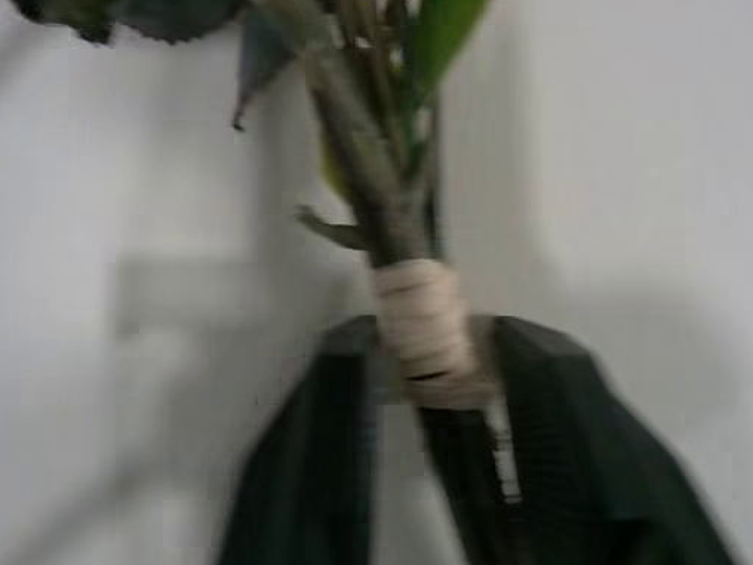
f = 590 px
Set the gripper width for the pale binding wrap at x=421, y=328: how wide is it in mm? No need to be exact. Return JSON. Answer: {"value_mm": 14}
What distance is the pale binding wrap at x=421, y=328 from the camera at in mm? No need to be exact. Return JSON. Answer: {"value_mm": 93}
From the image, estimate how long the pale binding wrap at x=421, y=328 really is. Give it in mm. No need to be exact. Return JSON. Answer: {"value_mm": 24}
